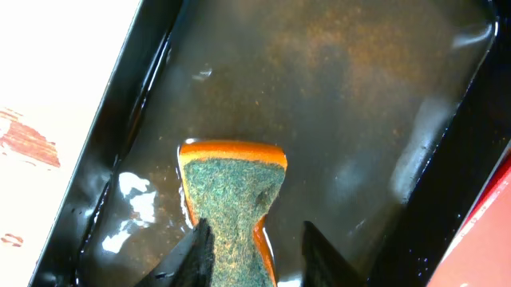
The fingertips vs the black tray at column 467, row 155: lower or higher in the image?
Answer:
lower
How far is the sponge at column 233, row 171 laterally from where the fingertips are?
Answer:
left: 1.0 centimetres
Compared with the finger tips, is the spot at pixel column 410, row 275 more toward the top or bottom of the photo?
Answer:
bottom
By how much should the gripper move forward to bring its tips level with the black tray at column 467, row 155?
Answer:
5.9 centimetres
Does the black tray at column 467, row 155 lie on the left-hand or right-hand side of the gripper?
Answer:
right
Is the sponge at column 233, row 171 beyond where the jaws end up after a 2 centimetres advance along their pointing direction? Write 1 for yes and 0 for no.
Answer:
1
